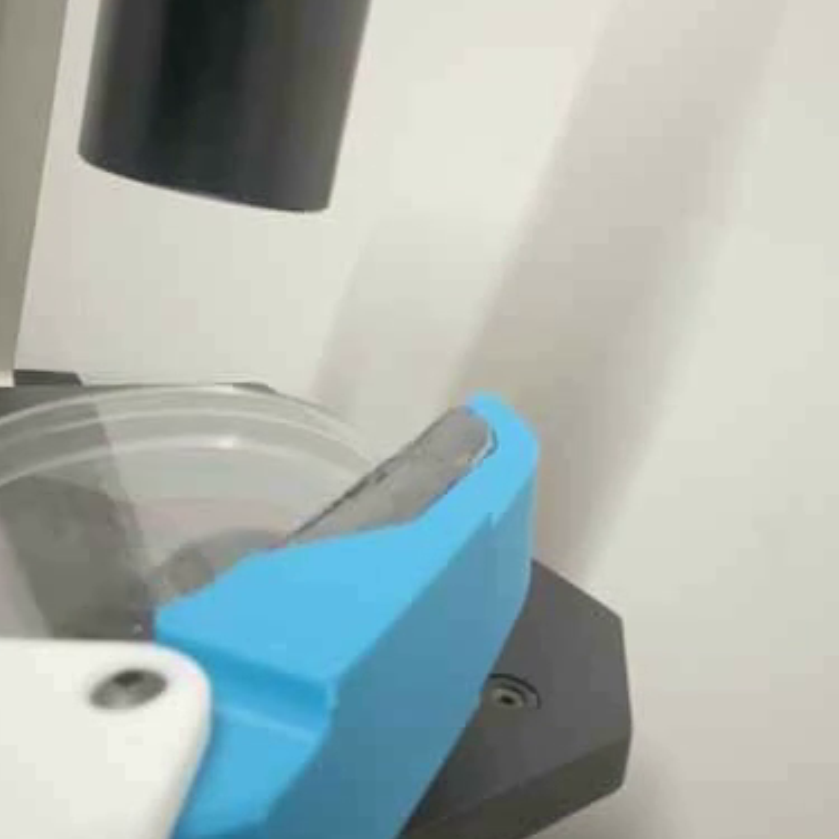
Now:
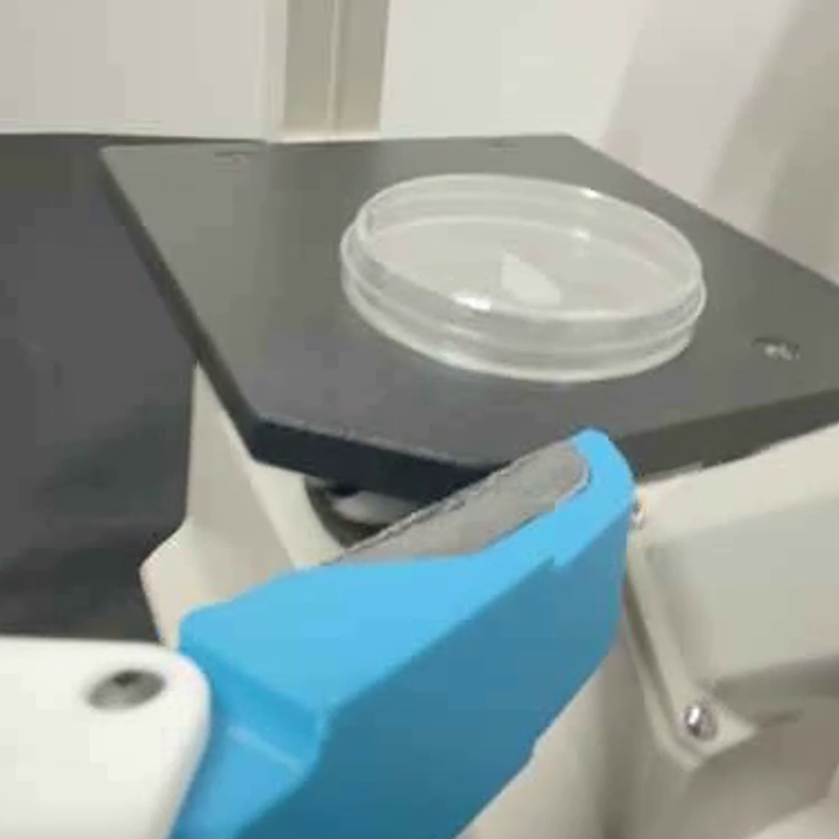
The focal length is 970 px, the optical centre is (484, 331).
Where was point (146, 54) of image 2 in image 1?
out of view
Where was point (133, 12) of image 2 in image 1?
out of view
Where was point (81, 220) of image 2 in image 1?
out of view
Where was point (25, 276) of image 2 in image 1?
out of view
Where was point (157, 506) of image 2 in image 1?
out of view
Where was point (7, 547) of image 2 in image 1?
out of view
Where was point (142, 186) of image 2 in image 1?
out of view
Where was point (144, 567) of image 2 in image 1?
out of view
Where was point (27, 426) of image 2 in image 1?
out of view
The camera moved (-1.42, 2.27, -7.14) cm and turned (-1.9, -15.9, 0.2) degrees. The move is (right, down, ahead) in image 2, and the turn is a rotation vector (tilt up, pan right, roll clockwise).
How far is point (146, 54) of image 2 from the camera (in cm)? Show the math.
In image 1: out of view, so can't triangulate
Depth by eye ≈ 96.2 cm
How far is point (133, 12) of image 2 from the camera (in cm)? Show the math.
In image 1: out of view, so can't triangulate
Depth by eye ≈ 94.0 cm
